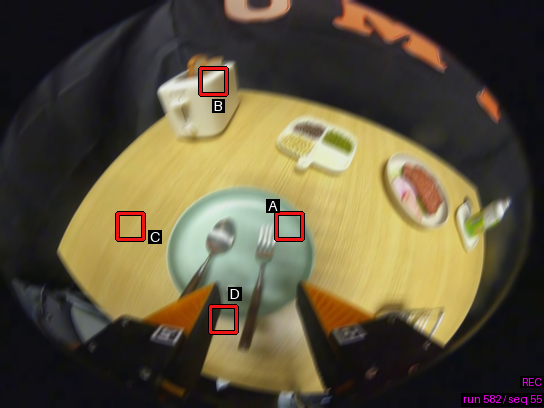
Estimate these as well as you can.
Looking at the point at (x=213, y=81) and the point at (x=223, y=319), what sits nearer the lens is the point at (x=223, y=319).
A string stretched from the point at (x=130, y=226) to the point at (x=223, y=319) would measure 25.1 cm.
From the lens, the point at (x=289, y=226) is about 27.3 cm away.
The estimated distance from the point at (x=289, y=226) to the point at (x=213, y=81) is 32.8 cm.
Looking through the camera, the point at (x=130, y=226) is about 27.1 cm away.
